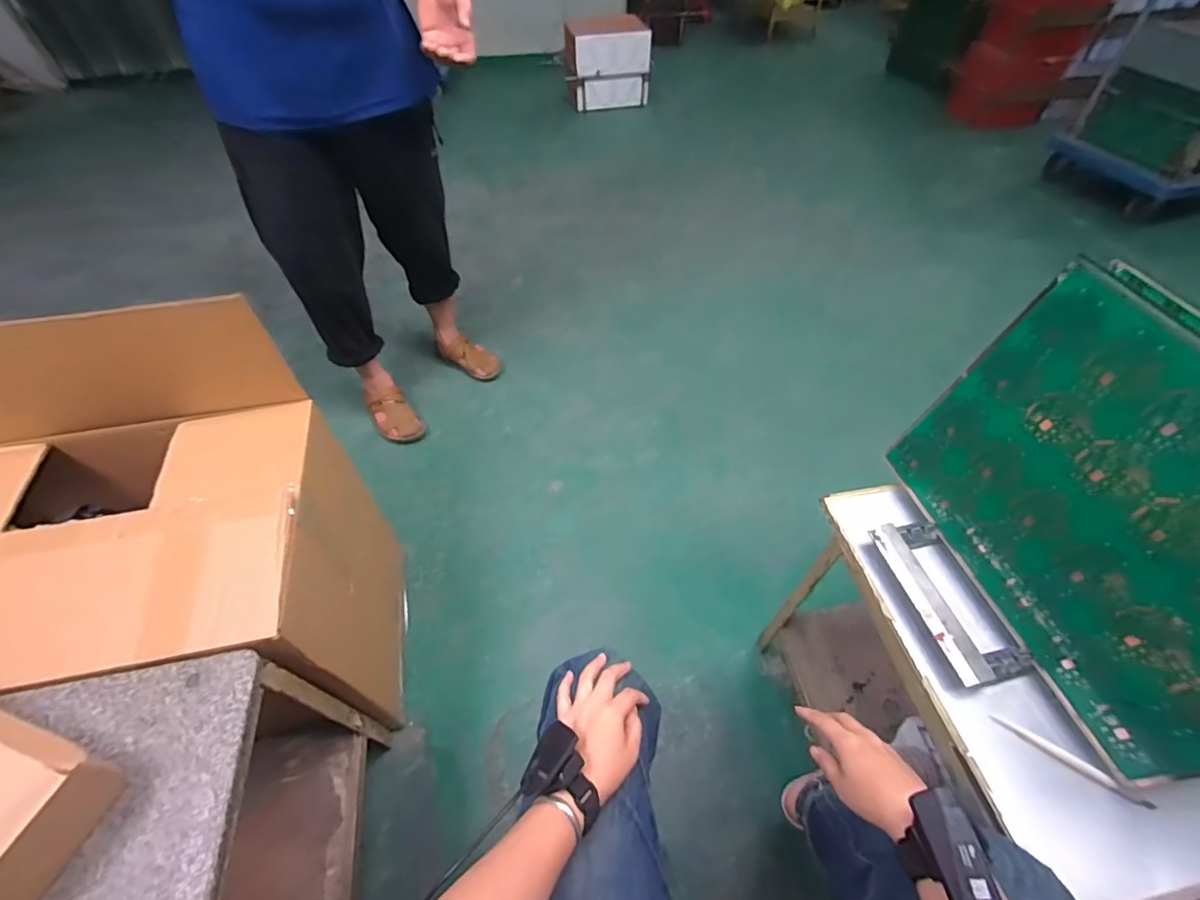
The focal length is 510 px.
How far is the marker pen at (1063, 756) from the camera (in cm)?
53.3
